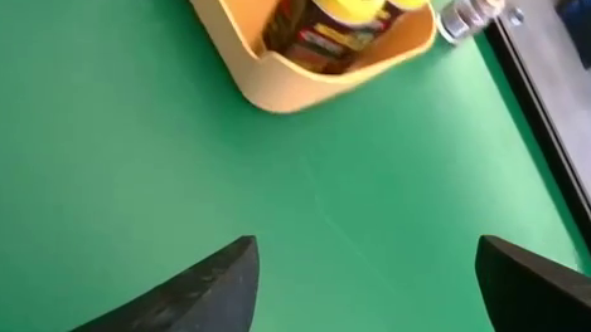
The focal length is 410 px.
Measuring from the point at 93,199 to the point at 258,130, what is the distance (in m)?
0.114

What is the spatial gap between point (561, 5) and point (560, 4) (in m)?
0.015

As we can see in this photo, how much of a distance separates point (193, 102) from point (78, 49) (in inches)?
2.82

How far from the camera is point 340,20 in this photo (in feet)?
0.730

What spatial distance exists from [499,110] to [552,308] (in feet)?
1.349

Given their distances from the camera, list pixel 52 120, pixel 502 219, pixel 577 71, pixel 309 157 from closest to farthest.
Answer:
pixel 52 120 → pixel 309 157 → pixel 502 219 → pixel 577 71

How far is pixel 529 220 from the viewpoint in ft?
1.319

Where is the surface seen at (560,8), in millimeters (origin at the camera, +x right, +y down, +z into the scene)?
(1613, -966, 2383)

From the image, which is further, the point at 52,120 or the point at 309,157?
the point at 309,157

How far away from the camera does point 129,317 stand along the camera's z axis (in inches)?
2.55

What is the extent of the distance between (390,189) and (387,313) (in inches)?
3.92

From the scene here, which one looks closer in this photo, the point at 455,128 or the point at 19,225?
the point at 19,225

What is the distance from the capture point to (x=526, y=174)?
42.4cm

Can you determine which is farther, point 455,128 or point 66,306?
point 455,128

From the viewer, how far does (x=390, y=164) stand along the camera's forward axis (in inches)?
13.47

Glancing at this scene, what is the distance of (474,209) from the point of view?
37.1cm

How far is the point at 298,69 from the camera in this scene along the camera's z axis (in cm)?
22.8

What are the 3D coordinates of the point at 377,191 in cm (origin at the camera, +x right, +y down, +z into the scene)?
(6.7, 2.1, 32.7)

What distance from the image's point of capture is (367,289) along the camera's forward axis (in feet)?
0.964

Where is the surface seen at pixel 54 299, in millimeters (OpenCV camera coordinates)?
(-122, 69, 216)

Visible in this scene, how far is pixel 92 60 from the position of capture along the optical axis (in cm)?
26.4

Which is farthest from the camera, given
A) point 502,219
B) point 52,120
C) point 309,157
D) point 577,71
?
point 577,71

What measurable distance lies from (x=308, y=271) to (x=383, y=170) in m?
0.111
